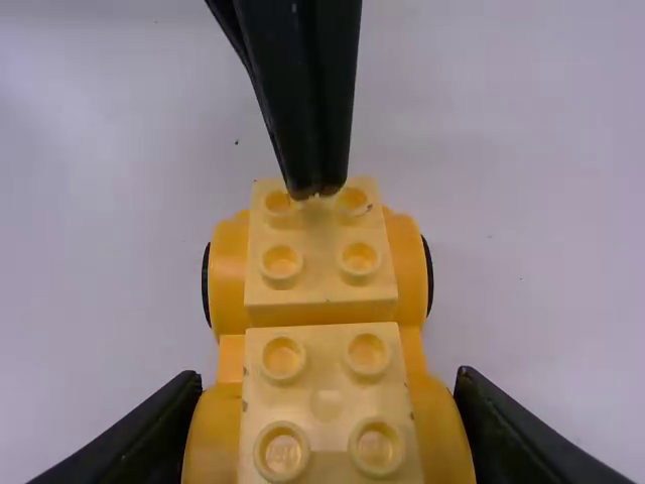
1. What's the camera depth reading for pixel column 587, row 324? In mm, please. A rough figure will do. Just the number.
123
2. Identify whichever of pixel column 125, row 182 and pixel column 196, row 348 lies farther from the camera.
pixel column 125, row 182
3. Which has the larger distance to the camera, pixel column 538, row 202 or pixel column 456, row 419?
pixel column 538, row 202
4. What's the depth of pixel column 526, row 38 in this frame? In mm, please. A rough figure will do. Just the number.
217
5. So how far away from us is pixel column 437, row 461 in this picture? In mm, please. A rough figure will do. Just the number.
72
